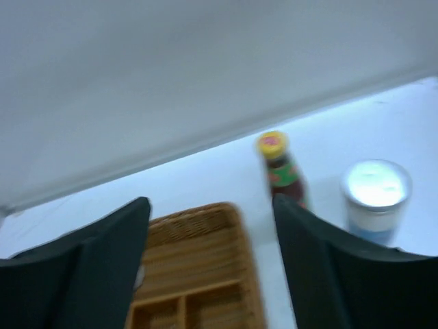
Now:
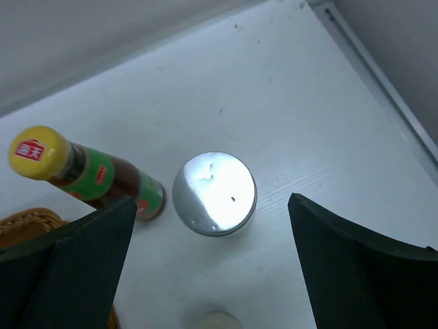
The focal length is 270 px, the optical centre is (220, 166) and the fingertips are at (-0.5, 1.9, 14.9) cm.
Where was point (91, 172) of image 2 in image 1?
[288, 167]
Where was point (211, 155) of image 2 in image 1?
[373, 162]
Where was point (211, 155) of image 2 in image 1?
[374, 161]
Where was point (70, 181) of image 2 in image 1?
[278, 166]
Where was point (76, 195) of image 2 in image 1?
[274, 180]
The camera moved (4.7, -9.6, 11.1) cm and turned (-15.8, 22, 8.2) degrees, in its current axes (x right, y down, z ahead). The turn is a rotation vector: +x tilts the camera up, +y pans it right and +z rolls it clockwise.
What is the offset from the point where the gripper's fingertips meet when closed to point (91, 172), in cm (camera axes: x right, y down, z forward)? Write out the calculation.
Same point in image 1: (288, 167)
Lens distortion: small
Without the rotation = (288, 167) rotated by (15.8, -22, -8.2) degrees = (177, 88)
Shift in x = 177 - 91 = 86 px
Pixels from centre = 177 - 220 = -43 px
Depth = (focal length * move right - pixels from centre * move ahead) / shift = (270 * 4.7 - (-43) * 11.1) / 86 = (1269 - (-477.3)) / 86 = 1746.3 / 86 = 20.3 cm
Right of the camera = (x - centre x) * depth / focal length = (91 - 220) * 20.3 / 270 = -9.7 cm
Down from the camera = (y - centre y) * depth / focal length = (172 - 166) * 20.3 / 270 = 0.5 cm
From the fingertips = (right, down, depth) - fingertips = (-9.7, 0.5, 20.3) - (-0.5, 1.9, 14.9) = (-9.2, -1.4, 5.4) cm
Between the fingers? no
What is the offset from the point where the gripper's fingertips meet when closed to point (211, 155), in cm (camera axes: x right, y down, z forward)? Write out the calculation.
Same point in image 1: (373, 162)
Lens distortion: small
Without the rotation = (373, 162) rotated by (15.8, -22, -8.2) degrees = (253, 77)
Shift in y = 77 - 155 = -78 px
Pixels from centre = 77 - 166 = -89 px
Depth = (focal length * move down - pixels from centre * move ahead) / shift = (270 * (-9.6) - (-89) * 11.1) / (-78) = (-2592 - (-987.9)) / (-78) = -1604.1 / (-78) = 20.6 cm
Right of the camera = (x - centre x) * depth / focal length = (211 - 220) * 20.6 / 270 = -0.7 cm
Down from the camera = (y - centre y) * depth / focal length = (155 - 166) * 20.6 / 270 = -0.8 cm
From the fingertips = (right, down, depth) - fingertips = (-0.7, -0.8, 20.6) - (-0.5, 1.9, 14.9) = (-0.2, -2.7, 5.7) cm
Between the fingers? no
